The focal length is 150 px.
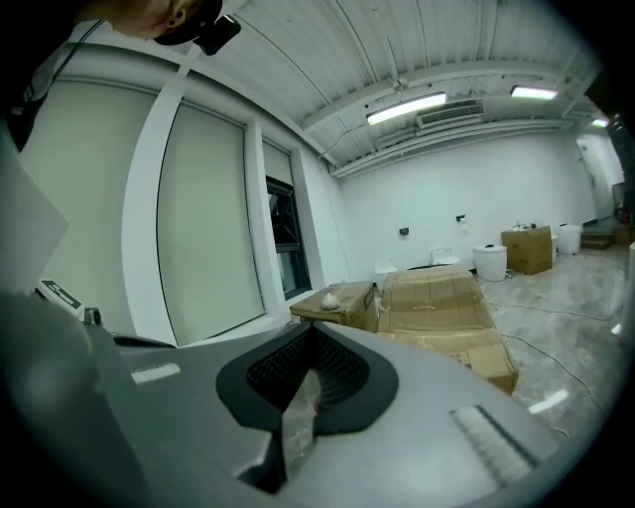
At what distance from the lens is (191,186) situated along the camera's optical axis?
919mm

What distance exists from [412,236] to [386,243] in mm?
505

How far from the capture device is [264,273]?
4.178 feet

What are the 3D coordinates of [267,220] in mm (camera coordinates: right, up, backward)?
(-428, 269, -1296)

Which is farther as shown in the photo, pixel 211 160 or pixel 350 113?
pixel 350 113

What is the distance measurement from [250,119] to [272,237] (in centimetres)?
144.6

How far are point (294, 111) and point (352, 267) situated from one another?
8.820 ft

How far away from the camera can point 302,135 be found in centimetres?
188.9

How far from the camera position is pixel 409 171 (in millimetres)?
2413

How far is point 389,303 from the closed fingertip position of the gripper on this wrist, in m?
0.775

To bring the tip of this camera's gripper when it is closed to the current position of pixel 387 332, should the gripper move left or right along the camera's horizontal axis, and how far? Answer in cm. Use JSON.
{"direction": "right", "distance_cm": 35.7}

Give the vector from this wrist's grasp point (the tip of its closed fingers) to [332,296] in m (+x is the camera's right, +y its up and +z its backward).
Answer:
(0.127, -0.258, -0.890)

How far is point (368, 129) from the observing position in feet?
6.806

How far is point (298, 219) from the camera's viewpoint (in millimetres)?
2063

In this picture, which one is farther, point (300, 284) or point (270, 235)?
point (300, 284)

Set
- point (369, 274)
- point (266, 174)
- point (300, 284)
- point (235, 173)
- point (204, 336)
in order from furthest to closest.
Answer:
1. point (369, 274)
2. point (300, 284)
3. point (266, 174)
4. point (235, 173)
5. point (204, 336)

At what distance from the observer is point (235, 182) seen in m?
1.268

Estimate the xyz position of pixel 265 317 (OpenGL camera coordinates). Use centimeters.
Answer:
(-43.3, -58.6, -120.5)

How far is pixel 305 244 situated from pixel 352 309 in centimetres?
127.8

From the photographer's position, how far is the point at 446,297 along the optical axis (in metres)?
0.578

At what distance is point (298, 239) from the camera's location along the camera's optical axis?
6.686 ft

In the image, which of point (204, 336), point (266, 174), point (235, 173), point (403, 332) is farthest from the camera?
point (266, 174)

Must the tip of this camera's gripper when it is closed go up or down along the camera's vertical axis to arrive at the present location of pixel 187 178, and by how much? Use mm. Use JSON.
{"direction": "up", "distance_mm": 616}

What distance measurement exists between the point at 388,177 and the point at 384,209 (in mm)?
679

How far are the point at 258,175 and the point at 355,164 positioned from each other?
2.077 meters

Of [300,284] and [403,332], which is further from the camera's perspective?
[300,284]

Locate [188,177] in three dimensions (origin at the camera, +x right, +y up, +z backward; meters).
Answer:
(-0.992, 0.575, -0.890)
